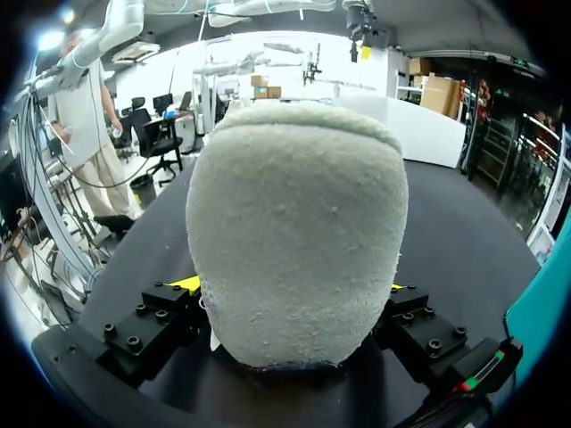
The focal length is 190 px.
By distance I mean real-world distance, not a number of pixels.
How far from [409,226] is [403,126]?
0.290 meters

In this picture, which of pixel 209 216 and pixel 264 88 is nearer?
pixel 209 216

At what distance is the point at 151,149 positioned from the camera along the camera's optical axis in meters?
1.684

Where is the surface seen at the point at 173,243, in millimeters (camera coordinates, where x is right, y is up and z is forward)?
(-110, -33, 159)

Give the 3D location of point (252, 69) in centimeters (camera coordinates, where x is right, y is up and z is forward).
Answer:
(-31.9, 128.8, 136.1)

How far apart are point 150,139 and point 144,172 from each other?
0.765m

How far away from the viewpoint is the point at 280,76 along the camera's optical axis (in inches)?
129.63

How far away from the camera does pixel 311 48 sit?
1.155 m

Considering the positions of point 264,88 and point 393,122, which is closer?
point 393,122

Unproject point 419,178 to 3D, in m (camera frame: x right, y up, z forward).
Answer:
(0.262, 0.062, 0.302)

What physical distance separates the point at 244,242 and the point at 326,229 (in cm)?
1.8

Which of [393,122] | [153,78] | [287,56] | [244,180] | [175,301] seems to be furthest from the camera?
[153,78]

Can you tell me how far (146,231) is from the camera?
171mm

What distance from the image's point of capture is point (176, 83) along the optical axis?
307.9 cm

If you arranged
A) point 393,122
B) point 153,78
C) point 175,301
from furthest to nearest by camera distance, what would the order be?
point 153,78 → point 393,122 → point 175,301

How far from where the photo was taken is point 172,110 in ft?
4.771

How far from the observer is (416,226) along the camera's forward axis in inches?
7.31

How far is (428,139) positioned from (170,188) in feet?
1.853

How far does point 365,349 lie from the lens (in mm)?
83

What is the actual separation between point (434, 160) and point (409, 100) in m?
4.719

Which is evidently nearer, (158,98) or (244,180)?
(244,180)

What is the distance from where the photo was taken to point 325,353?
49mm

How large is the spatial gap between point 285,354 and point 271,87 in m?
4.311
